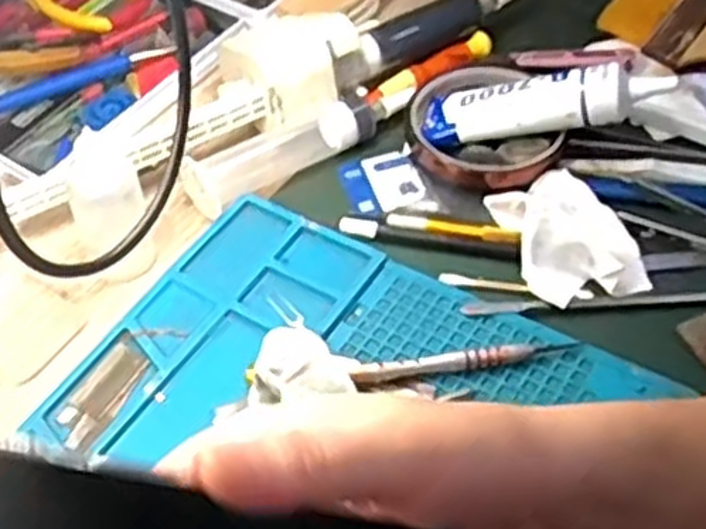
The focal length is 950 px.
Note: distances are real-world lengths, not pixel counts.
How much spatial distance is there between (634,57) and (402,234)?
7.38 inches

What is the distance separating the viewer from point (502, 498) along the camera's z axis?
288mm

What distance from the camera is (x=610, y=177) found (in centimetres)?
50.8

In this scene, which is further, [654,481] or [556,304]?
[556,304]

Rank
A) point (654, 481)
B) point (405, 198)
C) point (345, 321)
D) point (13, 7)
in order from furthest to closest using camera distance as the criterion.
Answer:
point (13, 7), point (405, 198), point (345, 321), point (654, 481)

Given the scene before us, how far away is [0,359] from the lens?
0.439 metres

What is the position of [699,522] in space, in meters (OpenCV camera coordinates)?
(0.114, 0.086, 0.320)

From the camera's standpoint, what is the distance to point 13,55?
1.873ft

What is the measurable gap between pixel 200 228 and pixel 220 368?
3.84 inches

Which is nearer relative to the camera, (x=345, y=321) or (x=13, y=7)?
(x=345, y=321)

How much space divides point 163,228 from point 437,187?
14.6 cm

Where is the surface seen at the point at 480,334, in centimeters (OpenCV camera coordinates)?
(5.8, 3.4, 44.8)

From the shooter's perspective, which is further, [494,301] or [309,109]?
[309,109]

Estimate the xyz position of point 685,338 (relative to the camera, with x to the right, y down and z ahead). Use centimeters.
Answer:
(15.0, 3.5, 44.6)

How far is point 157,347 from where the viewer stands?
0.438m

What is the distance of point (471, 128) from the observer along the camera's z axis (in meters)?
0.519

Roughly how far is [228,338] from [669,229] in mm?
221

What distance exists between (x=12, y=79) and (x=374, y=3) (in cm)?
22.9

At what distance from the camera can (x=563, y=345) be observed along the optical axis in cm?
44.1

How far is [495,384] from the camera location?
428mm

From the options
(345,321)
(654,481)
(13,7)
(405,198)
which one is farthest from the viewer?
(13,7)

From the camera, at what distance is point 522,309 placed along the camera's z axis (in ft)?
1.495

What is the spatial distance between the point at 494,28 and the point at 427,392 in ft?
0.856
